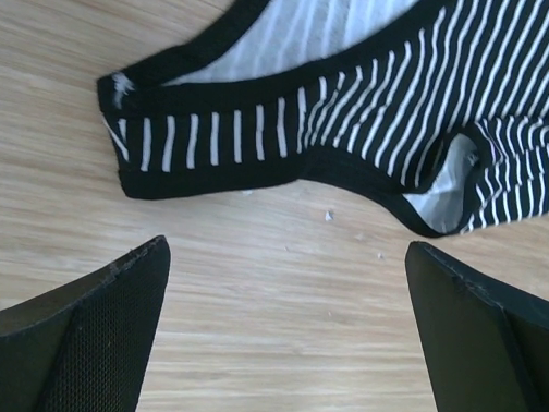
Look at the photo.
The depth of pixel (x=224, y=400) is 0.239 m.
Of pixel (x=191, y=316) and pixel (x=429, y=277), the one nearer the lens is pixel (x=429, y=277).
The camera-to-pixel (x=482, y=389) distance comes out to 0.090 m.
